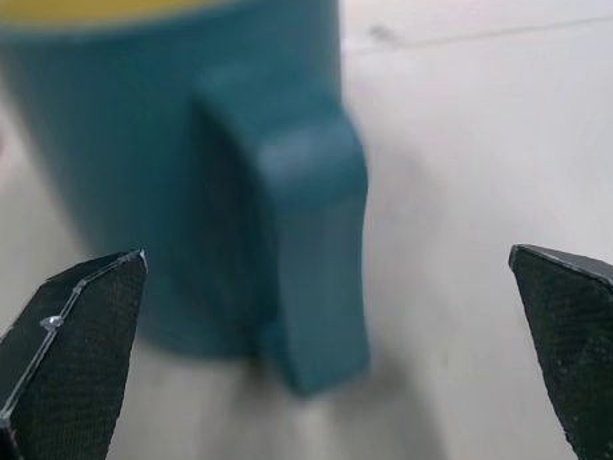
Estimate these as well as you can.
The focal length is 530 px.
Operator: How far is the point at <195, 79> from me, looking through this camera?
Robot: Roughly 8.8 cm.
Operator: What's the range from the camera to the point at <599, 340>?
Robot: Around 7.7 cm.
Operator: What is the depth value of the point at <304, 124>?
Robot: The camera is 8.1 cm from the point at <304, 124>.
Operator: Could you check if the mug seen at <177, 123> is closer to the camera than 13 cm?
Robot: Yes.
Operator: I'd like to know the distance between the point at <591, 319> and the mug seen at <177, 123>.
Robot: Roughly 7.2 cm.
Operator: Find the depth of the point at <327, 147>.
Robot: 8.1 cm, roughly.
